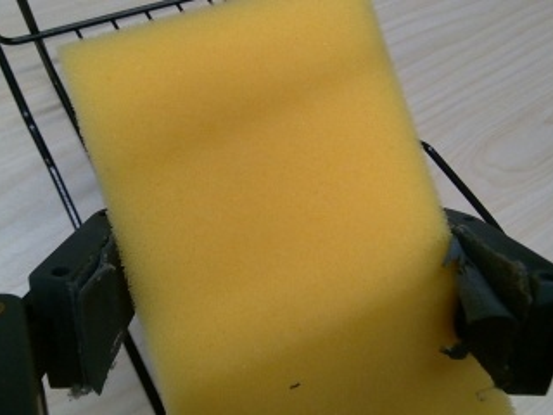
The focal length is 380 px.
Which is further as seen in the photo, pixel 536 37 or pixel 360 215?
pixel 536 37

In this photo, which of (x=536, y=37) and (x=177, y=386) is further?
(x=536, y=37)

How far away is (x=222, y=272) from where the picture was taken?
0.243 feet

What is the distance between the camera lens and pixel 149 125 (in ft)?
0.24

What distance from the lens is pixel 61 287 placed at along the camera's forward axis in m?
0.06

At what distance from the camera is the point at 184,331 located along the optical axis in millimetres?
72

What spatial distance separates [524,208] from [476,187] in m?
0.03

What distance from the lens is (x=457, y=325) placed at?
0.08 meters

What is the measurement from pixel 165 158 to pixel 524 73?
31.5 centimetres

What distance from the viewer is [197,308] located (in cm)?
7.3

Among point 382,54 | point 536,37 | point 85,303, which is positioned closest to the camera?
point 85,303

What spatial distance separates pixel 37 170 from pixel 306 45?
0.508 ft

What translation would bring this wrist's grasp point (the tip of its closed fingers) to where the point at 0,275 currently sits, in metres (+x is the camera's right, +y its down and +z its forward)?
(-0.121, 0.022, 0.039)

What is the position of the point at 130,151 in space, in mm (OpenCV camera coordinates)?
(-29, -11, 73)

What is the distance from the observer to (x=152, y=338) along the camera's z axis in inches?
2.87

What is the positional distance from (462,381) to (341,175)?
1.96 inches

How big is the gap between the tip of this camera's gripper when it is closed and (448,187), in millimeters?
159

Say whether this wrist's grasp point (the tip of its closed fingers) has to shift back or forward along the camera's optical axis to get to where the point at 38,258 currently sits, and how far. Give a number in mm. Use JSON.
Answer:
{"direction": "forward", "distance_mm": 46}

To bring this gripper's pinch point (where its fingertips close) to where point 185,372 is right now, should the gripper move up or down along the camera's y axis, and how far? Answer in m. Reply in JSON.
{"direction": "down", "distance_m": 0.025}

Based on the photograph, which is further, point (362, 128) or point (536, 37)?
point (536, 37)

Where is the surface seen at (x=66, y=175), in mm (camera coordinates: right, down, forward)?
(-103, -16, 176)

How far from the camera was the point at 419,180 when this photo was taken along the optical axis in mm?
84

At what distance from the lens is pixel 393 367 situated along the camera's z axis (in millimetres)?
78

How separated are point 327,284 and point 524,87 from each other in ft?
0.95

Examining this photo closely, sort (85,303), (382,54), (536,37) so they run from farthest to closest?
(536,37) → (382,54) → (85,303)

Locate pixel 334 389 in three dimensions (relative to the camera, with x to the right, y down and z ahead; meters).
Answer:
(0.011, 0.037, 0.076)
